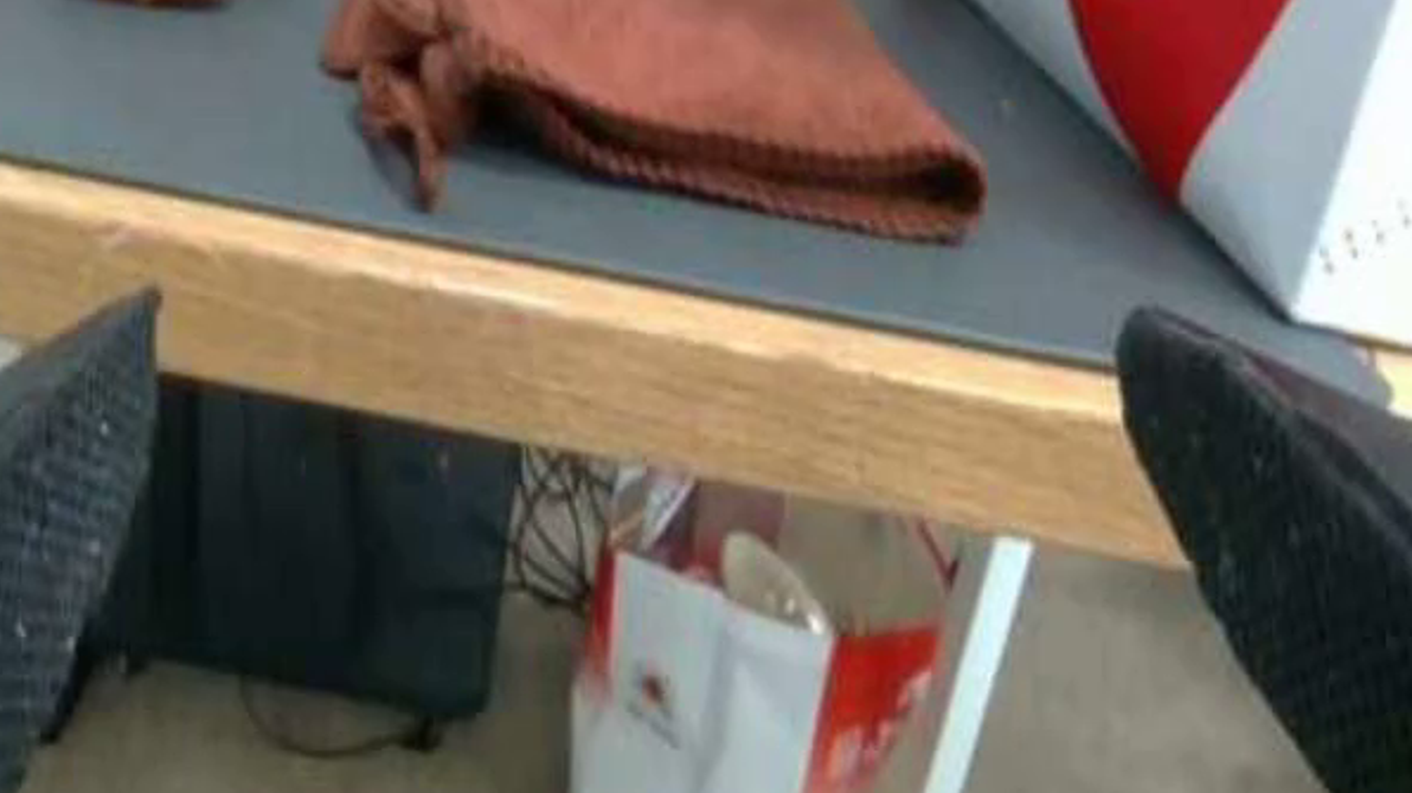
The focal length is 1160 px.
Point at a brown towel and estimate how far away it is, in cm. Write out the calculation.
Position in the image: (624, 8)
Endpoints: (342, 5), (874, 41)
Apparent size = √((874 − 342)² + (41 − 5)²) = 533 px
Physical size ≈ 13.9 cm
Distance = focal length × physical size ÷ apparent size = 1160 × 13.9 ÷ 533 = 30.3 cm
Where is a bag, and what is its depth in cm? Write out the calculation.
Position in the image: (735, 730)
Endpoints: (572, 705), (879, 767)
Apparent size = √((879 − 572)² + (767 − 705)²) = 313 px
Physical size ≈ 26.3 cm
Distance = focal length × physical size ÷ apparent size = 1160 × 26.3 ÷ 313 = 97.5 cm
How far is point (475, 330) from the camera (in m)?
0.204
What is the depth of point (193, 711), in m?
1.153
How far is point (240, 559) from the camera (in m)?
1.215
